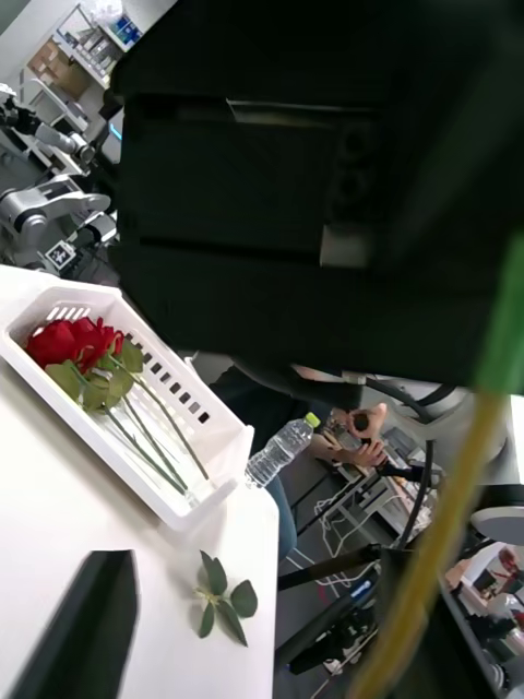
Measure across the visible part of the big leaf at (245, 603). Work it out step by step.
Actual size ~ 4.3 cm
Endpoints: (237, 587), (252, 615)
Size in the image = sqrt((252 - 237)**2 + (615 - 587)**2) = 32 px
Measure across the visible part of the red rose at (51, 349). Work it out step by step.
Actual size ~ 5.1 cm
Endpoints: (46, 326), (55, 362)
Size in the image = sqrt((55 - 46)**2 + (362 - 326)**2) = 37 px
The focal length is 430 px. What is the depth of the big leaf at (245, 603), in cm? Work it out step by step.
Distance from the camera = focal length * actual size / size in the image = 430 * 4.3 / 32 = 57.8 cm
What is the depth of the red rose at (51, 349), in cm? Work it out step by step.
Distance from the camera = focal length * actual size / size in the image = 430 * 5.1 / 37 = 59.3 cm
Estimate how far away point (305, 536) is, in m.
3.290
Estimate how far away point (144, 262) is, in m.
0.088
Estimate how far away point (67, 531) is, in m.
0.427
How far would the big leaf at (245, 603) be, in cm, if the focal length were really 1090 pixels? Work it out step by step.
Distance from the camera = focal length * actual size / size in the image = 1090 * 4.3 / 32 = 146.5 cm
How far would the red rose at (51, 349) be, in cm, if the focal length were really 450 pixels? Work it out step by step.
Distance from the camera = focal length * actual size / size in the image = 450 * 5.1 / 37 = 62.0 cm
